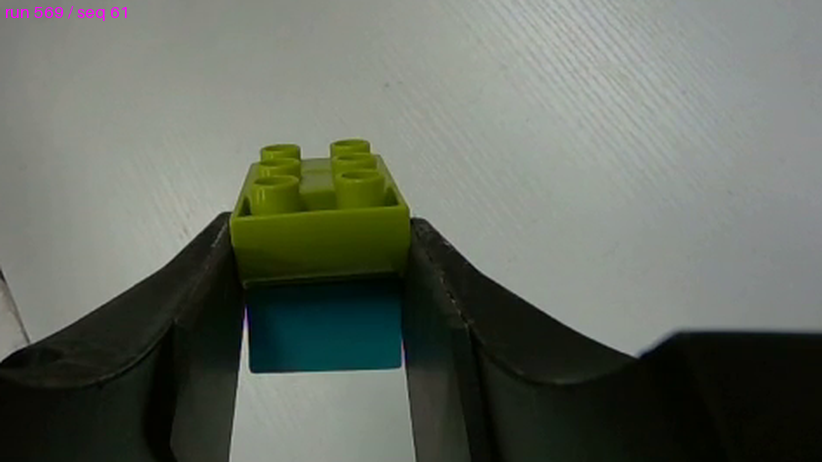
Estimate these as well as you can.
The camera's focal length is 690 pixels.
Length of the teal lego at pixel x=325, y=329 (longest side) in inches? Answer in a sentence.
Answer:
End to end, the teal lego at pixel x=325, y=329 spans about 1.1 in.
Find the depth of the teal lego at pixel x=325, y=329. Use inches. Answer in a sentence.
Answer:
Measured from the camera, the teal lego at pixel x=325, y=329 is 5.1 in away.
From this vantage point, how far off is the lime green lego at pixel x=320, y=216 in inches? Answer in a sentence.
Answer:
The distance between the lens and the lime green lego at pixel x=320, y=216 is 4.7 in.
